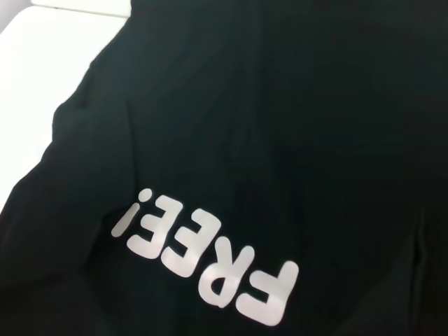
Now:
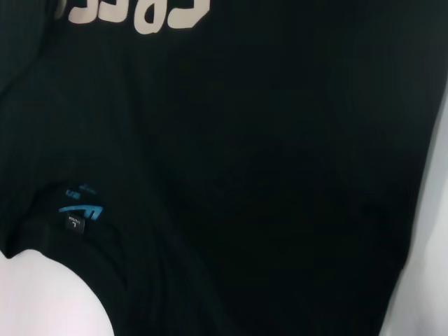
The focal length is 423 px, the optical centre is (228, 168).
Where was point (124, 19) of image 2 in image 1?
[188, 276]
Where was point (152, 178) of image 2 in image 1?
out of view
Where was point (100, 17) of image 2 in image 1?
[162, 260]
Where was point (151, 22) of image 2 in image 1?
[218, 293]
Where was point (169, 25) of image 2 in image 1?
[237, 308]
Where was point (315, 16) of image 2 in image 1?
out of view
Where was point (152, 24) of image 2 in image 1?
[218, 297]
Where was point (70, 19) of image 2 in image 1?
[128, 245]
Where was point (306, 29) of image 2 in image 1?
out of view
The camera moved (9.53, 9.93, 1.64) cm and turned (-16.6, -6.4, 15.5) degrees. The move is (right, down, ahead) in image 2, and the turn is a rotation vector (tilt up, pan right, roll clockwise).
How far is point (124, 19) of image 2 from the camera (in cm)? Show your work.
In image 1: (188, 276)
Lens distortion: small
Without the rotation = (188, 276) rotated by (16.6, 6.4, -15.5) degrees = (249, 153)
Disparity in y = 153 − 19 = 134 px
Pixels from centre = 153 − 168 = -15 px
Depth = (focal length × move down − pixels from centre × move ahead) ÷ disparity = (423 × 9.93 − (-15) × 1.64) ÷ 134 = (4200.39 − (-24.6)) ÷ 134 = 4224.99 ÷ 134 = 31.5 cm
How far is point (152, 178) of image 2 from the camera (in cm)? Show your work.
In image 1: out of view, so can't triangulate
Depth by eye ≈ 28.5 cm
